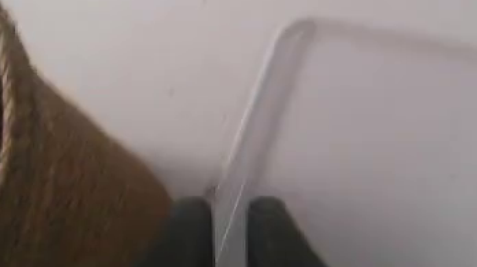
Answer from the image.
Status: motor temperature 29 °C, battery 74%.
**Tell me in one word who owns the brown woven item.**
Unknown

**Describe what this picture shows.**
A blurry close view of a pale surface with a brown woven object on the left, a clear or whitish tray-like item with a rounded corner on the right, and dark gripper fingers at the bottom.

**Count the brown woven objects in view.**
There is one brown woven object.

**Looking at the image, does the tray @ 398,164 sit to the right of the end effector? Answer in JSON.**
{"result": true}

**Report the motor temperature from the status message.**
29 °C

